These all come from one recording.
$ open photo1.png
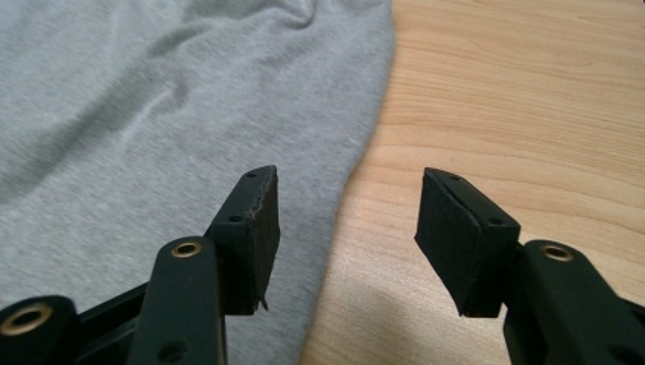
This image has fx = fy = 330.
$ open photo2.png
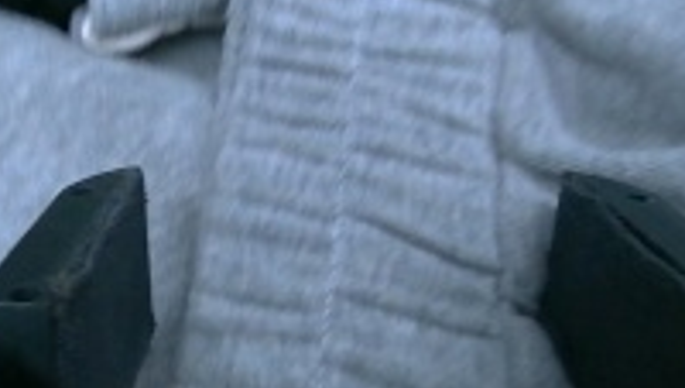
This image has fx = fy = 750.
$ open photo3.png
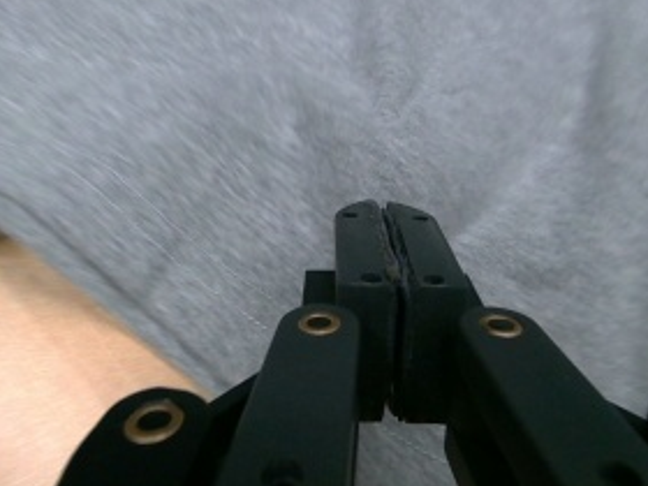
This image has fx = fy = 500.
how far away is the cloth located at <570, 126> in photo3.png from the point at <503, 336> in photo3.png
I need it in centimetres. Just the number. 11.5
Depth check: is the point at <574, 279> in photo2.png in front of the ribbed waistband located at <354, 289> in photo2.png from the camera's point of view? yes
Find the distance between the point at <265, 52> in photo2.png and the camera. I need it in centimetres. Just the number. 12.6
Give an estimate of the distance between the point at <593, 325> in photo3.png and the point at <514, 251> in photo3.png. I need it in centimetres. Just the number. 2.5
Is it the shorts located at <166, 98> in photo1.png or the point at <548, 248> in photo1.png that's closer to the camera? point at <548, 248> in photo1.png
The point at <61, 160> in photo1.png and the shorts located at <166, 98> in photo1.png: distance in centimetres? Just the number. 6.1
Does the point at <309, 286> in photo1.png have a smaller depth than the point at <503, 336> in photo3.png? no
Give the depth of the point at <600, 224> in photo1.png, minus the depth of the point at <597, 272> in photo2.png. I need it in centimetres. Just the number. 5.3
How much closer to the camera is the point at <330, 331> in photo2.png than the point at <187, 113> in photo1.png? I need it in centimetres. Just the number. 6.7
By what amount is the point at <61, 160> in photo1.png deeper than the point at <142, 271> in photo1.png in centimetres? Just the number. 3.4
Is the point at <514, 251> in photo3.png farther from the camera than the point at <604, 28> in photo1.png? no
